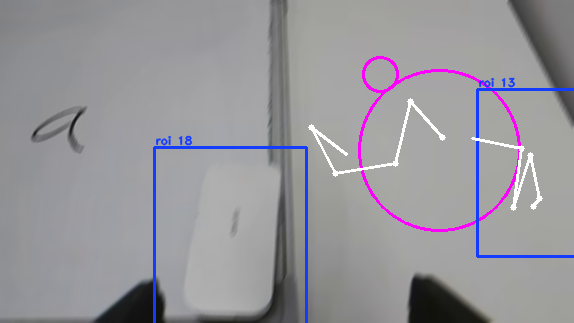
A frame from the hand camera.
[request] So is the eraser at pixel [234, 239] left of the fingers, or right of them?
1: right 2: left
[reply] 2
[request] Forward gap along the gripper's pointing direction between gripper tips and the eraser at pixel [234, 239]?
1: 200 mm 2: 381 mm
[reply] 1
